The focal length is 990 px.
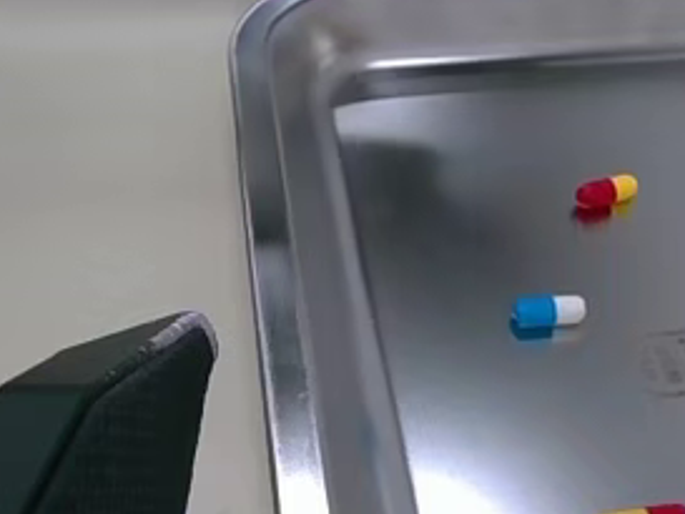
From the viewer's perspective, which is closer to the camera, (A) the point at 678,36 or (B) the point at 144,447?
(B) the point at 144,447

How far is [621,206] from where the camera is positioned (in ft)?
0.883

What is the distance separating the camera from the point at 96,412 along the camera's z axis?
0.074 meters

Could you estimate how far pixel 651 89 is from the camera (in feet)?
1.007

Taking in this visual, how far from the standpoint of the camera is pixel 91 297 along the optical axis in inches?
9.91

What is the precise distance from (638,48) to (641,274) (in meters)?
0.101

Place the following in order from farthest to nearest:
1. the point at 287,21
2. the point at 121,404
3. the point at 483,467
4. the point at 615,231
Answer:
the point at 287,21
the point at 615,231
the point at 483,467
the point at 121,404

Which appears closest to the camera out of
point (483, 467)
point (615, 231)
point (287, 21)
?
point (483, 467)

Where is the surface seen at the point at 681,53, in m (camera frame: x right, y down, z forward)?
(0.113, -0.068, 0.317)

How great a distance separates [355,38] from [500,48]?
4.7 cm

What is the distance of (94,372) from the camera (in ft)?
0.261

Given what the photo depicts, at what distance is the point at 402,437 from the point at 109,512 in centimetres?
14.7

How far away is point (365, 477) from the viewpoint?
0.659 feet

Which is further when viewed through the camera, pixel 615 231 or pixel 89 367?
pixel 615 231

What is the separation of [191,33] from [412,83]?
0.251 feet

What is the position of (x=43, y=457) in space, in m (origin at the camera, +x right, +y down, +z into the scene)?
(-0.020, 0.014, 0.068)

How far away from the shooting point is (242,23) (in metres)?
0.295

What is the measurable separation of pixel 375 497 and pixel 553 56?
17.5 cm

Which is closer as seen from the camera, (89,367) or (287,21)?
(89,367)

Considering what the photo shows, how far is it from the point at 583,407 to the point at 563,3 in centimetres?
15.0

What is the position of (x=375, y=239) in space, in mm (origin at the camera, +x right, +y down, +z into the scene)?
(9, -4, 261)

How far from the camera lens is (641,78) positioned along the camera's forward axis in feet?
1.021

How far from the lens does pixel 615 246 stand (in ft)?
0.847
